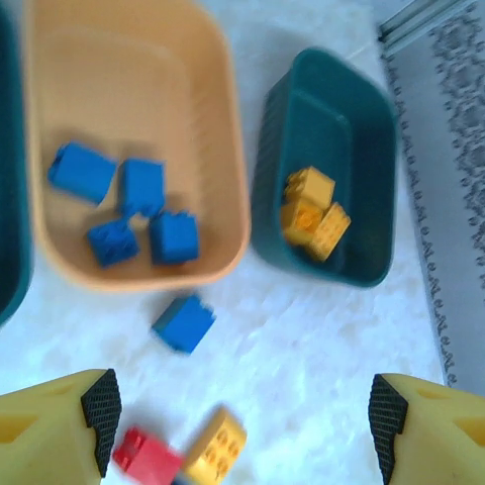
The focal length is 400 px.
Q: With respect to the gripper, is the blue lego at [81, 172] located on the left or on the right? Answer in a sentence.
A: For the blue lego at [81, 172], it's left.
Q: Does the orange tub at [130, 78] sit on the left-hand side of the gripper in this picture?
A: yes
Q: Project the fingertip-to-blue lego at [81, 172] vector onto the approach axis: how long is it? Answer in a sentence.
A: The blue lego at [81, 172] is 222 millimetres ahead.
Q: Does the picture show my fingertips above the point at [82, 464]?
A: Yes.
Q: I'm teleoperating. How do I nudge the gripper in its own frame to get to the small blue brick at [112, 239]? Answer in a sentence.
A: Move the gripper 105 millimetres left, 62 millimetres down and 215 millimetres forward.
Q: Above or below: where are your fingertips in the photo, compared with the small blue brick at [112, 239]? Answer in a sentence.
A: The fingertips appear below the small blue brick at [112, 239] in the photo.
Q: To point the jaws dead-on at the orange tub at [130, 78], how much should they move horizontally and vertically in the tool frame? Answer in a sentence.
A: The alignment correction needed for the orange tub at [130, 78] in the end effector's frame is 105 millimetres left and 51 millimetres up.
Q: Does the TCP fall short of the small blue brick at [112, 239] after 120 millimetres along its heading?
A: yes
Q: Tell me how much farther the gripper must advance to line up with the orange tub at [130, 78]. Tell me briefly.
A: The orange tub at [130, 78]: 325 millimetres.
